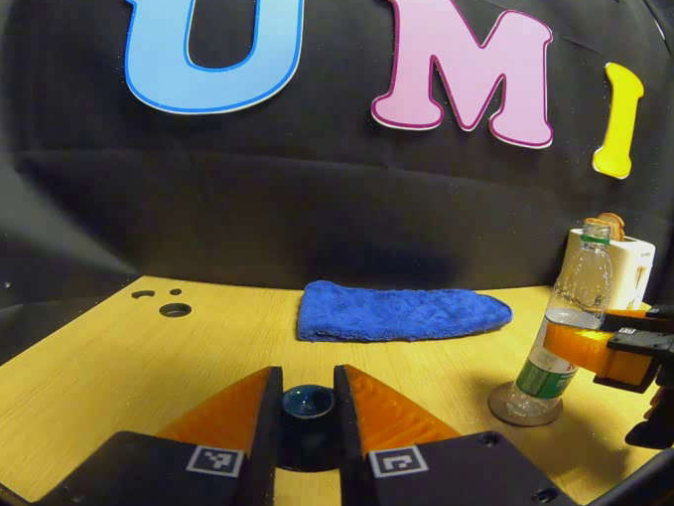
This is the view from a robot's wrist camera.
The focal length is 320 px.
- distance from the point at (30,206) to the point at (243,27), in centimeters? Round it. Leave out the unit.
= 52
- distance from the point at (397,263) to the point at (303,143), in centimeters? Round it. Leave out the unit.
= 28
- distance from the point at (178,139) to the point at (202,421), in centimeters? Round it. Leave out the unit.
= 45
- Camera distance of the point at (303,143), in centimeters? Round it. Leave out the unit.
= 43
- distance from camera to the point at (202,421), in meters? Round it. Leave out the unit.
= 0.09
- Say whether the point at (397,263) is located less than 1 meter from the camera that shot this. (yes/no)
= Yes
